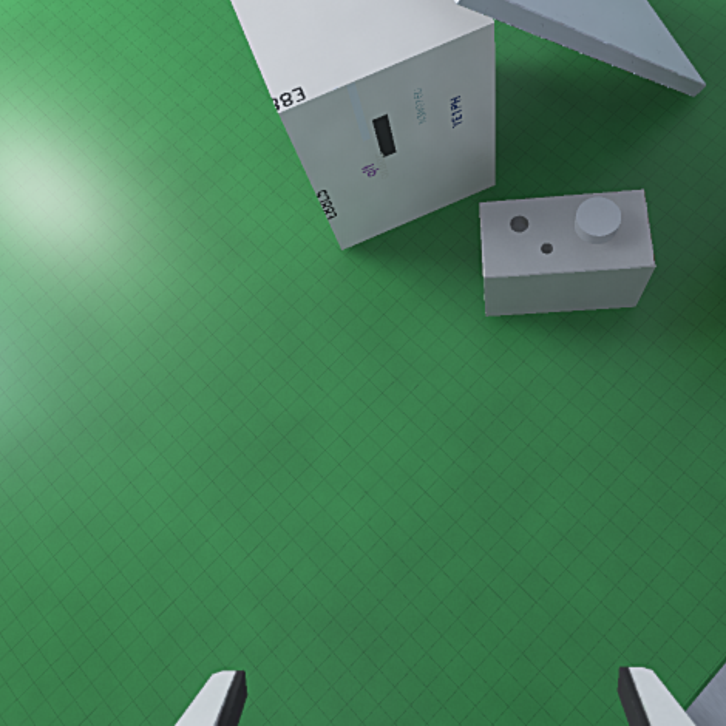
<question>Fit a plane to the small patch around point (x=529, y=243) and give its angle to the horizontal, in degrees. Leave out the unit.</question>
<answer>0</answer>
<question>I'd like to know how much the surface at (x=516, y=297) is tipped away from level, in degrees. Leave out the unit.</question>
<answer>90</answer>
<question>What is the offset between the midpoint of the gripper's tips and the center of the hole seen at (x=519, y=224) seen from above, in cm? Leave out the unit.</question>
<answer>16</answer>
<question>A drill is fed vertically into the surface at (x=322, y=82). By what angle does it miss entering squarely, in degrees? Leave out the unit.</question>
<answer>0</answer>
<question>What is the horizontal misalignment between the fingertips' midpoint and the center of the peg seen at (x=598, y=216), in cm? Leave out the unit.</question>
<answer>17</answer>
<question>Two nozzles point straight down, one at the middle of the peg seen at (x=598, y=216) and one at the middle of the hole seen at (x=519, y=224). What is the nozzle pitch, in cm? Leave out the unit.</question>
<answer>3</answer>
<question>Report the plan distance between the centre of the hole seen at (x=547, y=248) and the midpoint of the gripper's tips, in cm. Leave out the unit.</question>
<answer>15</answer>
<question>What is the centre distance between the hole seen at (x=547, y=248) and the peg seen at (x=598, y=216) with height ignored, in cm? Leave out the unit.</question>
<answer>2</answer>
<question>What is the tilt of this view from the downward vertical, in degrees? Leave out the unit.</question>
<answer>21</answer>
